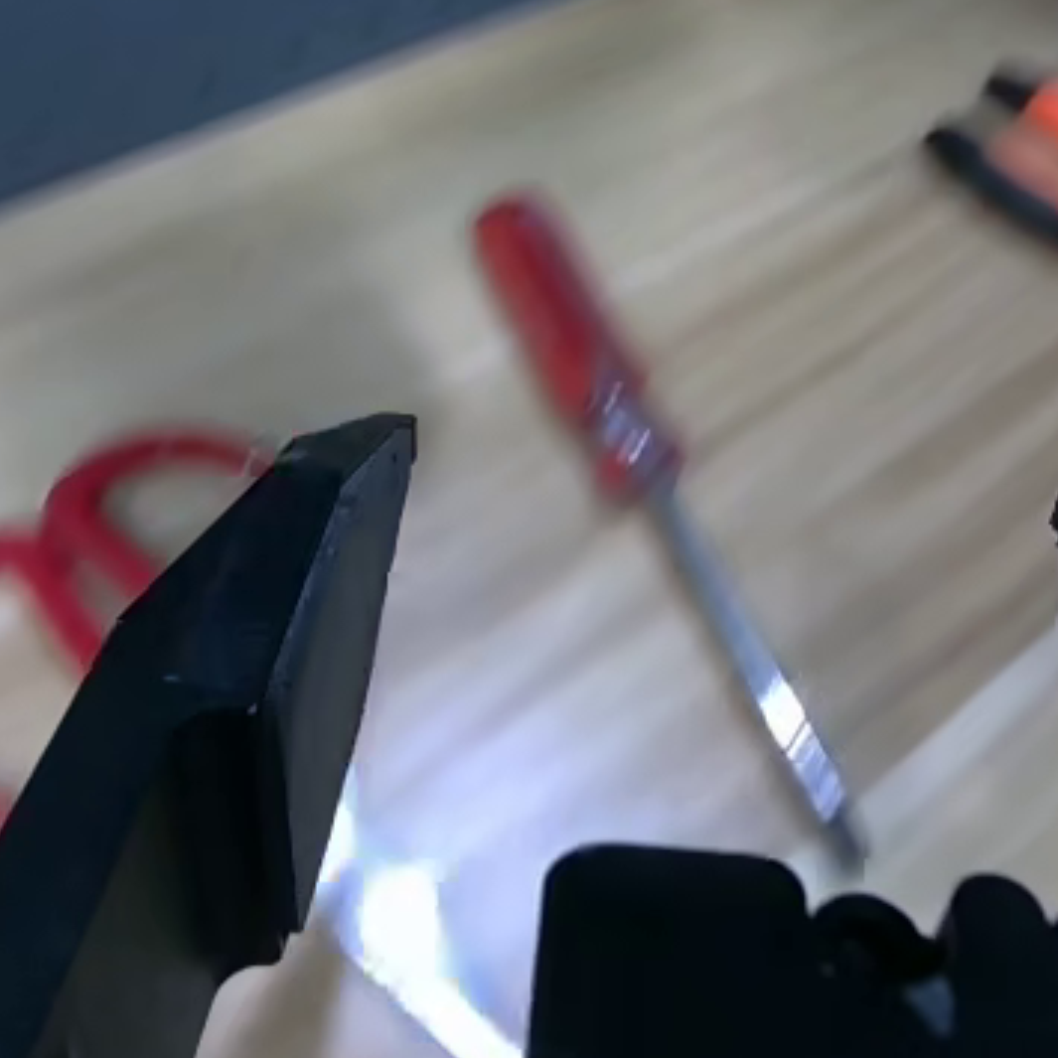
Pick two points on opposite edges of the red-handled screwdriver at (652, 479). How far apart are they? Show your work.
True span ≈ 18.0 cm
Endpoints: (493, 206), (861, 837)
Apparent span = √((861 − 493)² + (837 − 206)²) = 730 px
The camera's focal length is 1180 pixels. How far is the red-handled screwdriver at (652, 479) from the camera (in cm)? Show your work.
Distance = focal length × true span ÷ apparent span = 1180 × 18.0 ÷ 730 = 29.1 cm
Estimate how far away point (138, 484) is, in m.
0.266
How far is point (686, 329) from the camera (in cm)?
30.5
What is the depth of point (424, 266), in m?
0.308
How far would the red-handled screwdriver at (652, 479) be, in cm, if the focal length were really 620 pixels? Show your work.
Distance = focal length × true span ÷ apparent span = 620 × 18.0 ÷ 730 = 15.3 cm
